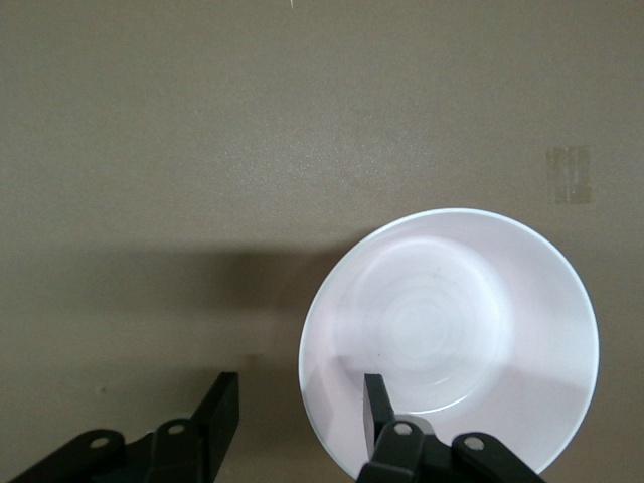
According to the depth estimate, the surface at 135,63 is 17.6 cm from the camera.
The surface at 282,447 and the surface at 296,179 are 13.3 cm apart.
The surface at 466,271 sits 19.1 cm from the camera.
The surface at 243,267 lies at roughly 18.7 cm from the camera.
